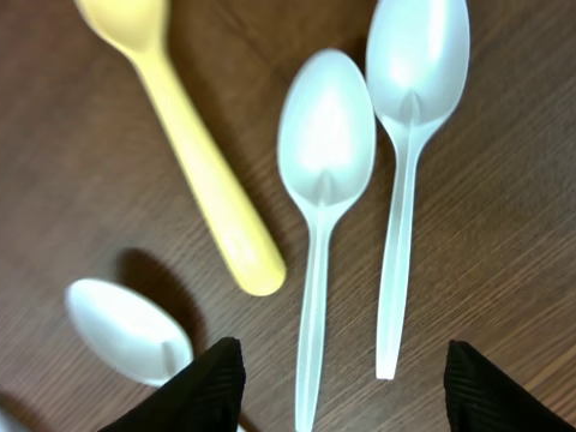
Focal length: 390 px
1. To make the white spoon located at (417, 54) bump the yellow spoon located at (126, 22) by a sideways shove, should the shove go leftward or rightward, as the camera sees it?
leftward
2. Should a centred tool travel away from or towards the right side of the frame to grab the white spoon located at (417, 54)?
towards
